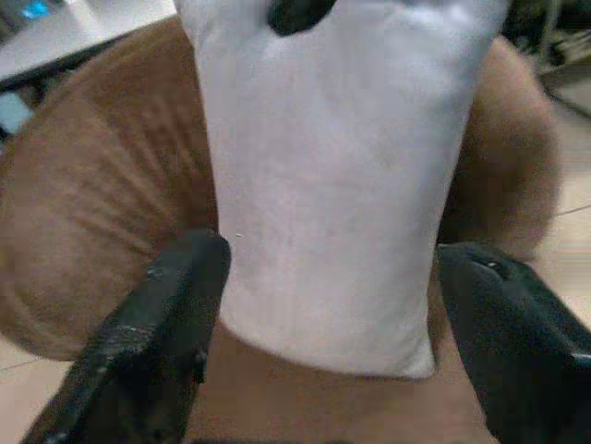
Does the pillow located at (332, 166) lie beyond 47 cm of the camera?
No
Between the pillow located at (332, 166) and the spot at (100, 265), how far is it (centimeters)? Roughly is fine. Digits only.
50
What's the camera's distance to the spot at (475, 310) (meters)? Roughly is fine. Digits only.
0.08
